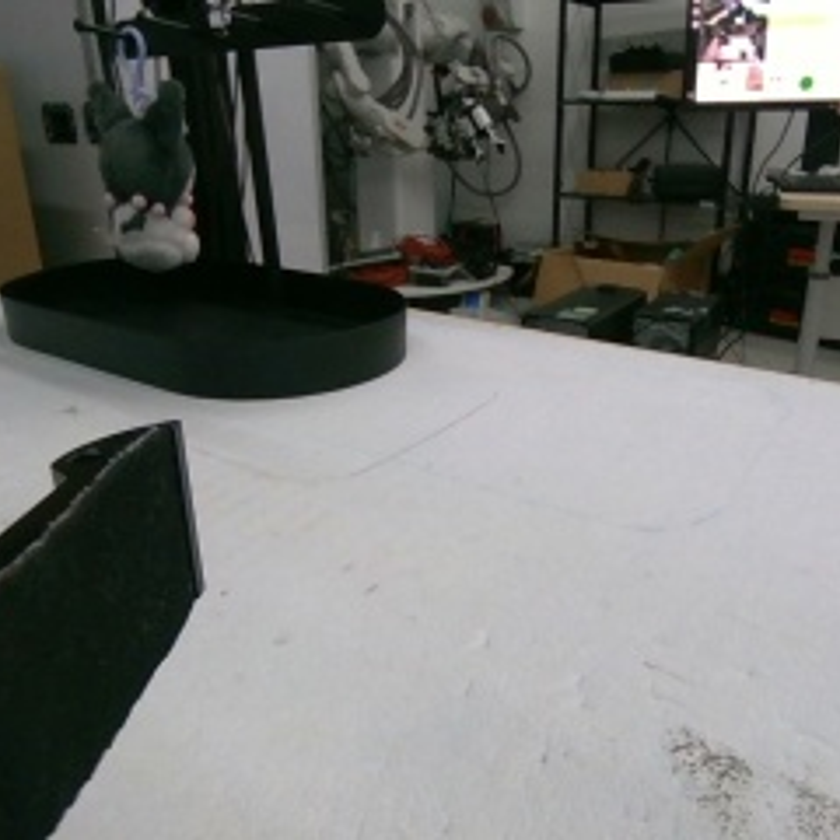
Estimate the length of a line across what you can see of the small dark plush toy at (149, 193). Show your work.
Real span ≈ 10.0 cm
Endpoints: (139, 118), (160, 267)
Apparent span = √((160 - 139)² + (267 - 118)²) = 150 px
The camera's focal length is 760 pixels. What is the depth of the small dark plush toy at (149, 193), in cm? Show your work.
Depth = focal length · real span / apparent span = 760 · 10.0 / 150 = 50.7 cm
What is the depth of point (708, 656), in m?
0.203
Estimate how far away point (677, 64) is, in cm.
292.7
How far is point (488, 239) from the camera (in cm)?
348.3
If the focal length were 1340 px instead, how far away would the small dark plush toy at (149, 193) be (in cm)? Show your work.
Depth = focal length · real span / apparent span = 1340 · 10.0 / 150 = 89.3 cm
